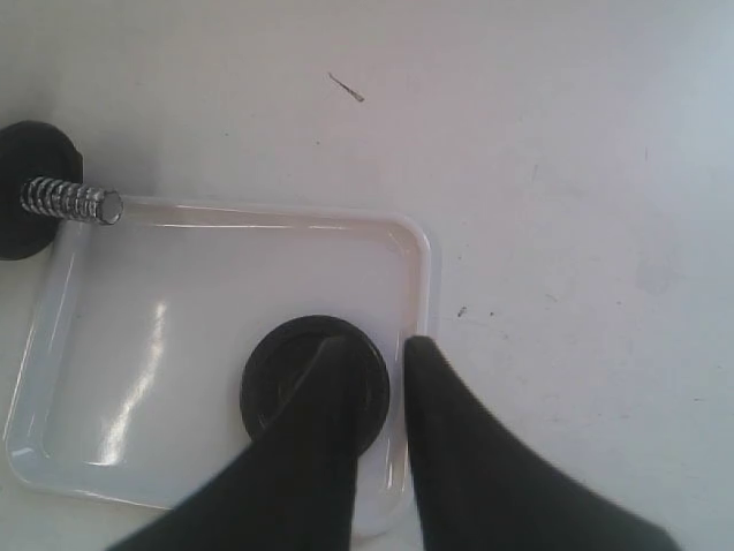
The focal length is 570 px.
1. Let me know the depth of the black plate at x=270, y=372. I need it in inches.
roughly 14.7 inches
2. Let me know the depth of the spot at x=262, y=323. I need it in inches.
roughly 15.4 inches
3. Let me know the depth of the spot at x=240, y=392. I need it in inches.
roughly 14.6 inches
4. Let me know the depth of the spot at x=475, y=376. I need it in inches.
roughly 14.5 inches
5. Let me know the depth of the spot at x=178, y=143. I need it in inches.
roughly 17.4 inches
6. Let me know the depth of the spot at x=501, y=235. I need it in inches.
roughly 15.5 inches
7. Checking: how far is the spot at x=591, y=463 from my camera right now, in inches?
roughly 13.7 inches
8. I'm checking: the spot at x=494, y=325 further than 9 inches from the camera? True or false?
true
